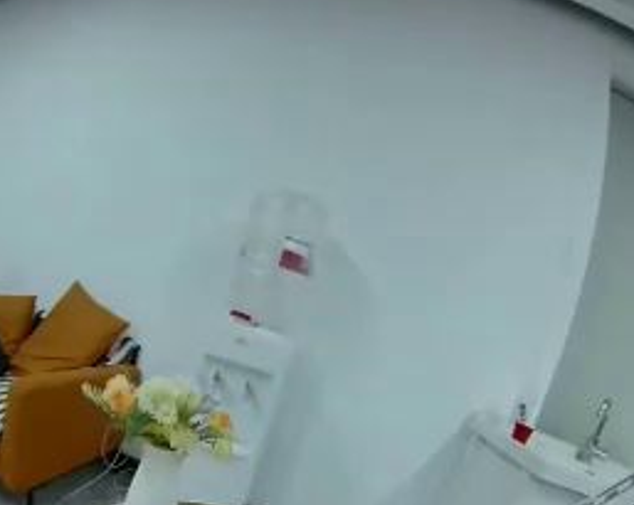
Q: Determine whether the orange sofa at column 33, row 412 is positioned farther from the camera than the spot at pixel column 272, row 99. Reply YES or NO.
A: NO
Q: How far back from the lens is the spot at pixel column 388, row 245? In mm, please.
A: 1461
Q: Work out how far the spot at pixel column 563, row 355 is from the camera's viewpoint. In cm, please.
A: 138.4
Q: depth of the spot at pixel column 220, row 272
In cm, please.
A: 149.1
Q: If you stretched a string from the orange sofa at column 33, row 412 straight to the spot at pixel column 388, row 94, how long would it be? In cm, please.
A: 171.2
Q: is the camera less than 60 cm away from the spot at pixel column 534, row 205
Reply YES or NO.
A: NO
